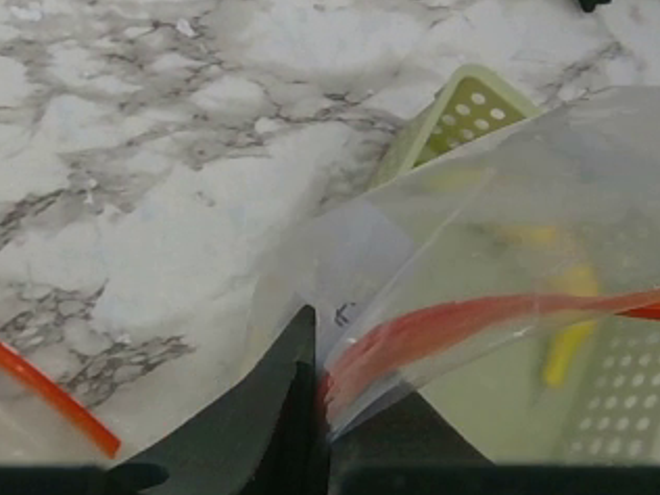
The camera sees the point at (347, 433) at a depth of 87 millimetres.
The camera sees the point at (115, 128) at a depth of 451 millimetres.
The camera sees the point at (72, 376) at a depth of 416 millimetres.
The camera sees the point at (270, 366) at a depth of 110 millimetres.
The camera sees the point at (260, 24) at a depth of 500 millimetres.
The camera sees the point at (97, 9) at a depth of 461 millimetres.
